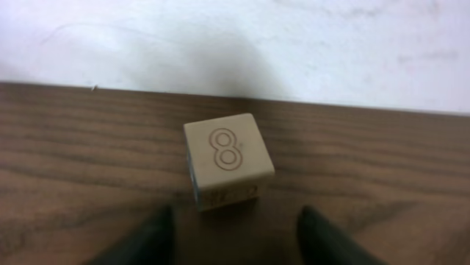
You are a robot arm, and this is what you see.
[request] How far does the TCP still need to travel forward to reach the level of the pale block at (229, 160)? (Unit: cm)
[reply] ~0.7 cm
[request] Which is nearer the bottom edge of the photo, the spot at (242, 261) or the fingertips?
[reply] the spot at (242, 261)
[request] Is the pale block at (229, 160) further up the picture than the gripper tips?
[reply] yes
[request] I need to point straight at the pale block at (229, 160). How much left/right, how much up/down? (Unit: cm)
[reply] left 0.2 cm; up 2.2 cm
